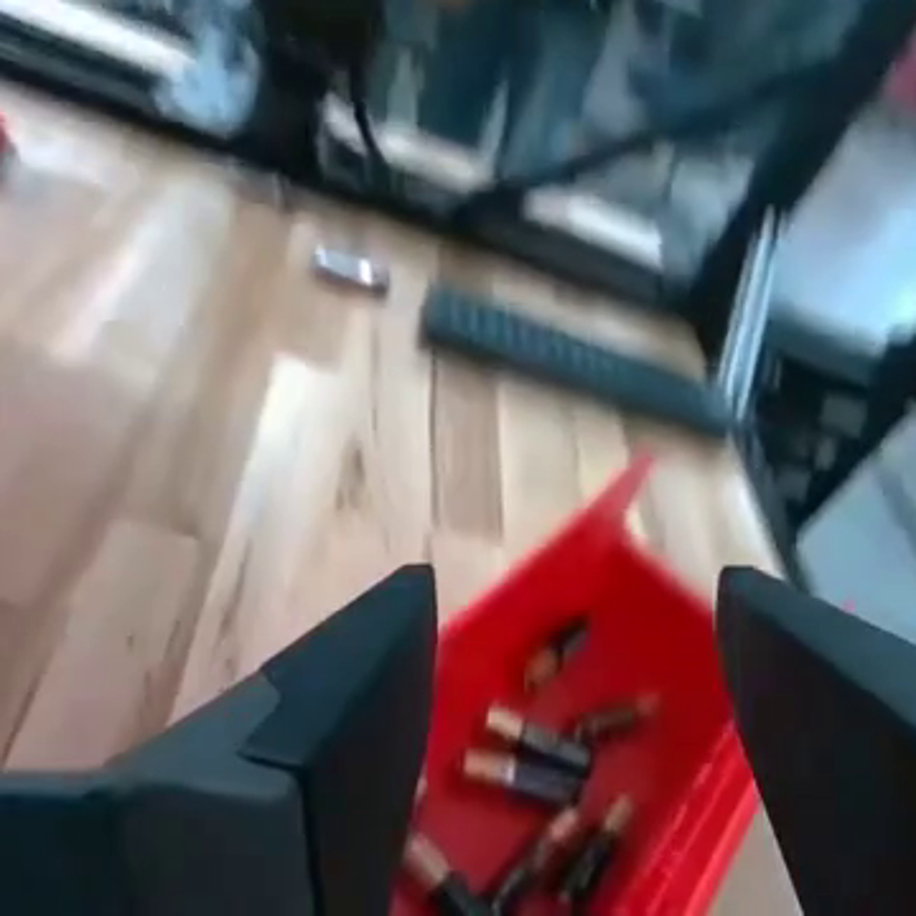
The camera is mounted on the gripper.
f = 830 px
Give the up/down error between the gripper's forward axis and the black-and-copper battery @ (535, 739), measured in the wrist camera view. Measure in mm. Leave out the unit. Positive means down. 157
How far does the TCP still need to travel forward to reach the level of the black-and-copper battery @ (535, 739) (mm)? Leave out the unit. 172
